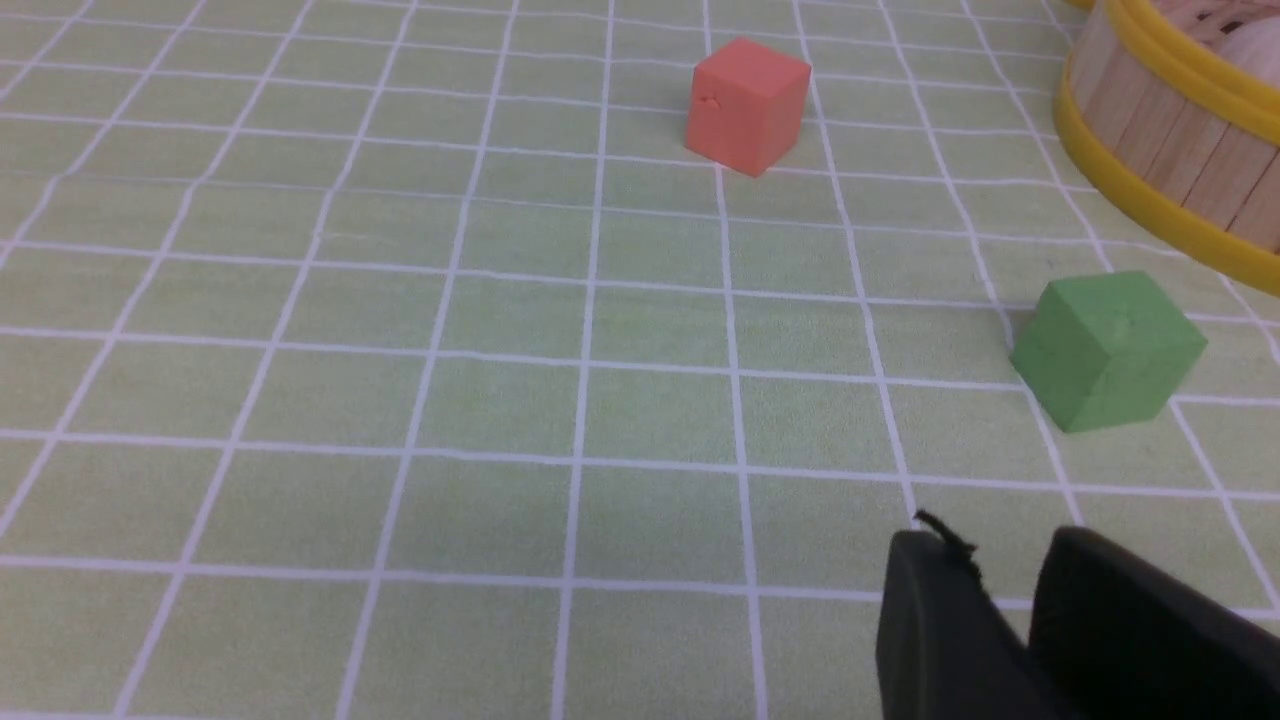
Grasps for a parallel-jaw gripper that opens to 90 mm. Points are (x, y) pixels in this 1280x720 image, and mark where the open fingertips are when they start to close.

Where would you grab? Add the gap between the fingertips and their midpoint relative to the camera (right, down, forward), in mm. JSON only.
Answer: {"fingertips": [[685, 105], [802, 156]], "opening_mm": 57, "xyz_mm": [40, -100, 375]}

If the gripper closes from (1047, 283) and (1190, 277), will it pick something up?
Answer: No

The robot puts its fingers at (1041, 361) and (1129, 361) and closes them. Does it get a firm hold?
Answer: No

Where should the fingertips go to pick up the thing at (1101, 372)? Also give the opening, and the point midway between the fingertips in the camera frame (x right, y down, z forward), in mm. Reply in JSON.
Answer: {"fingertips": [[972, 337], [1215, 423]], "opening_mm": 75, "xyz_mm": [141, 2, 287]}

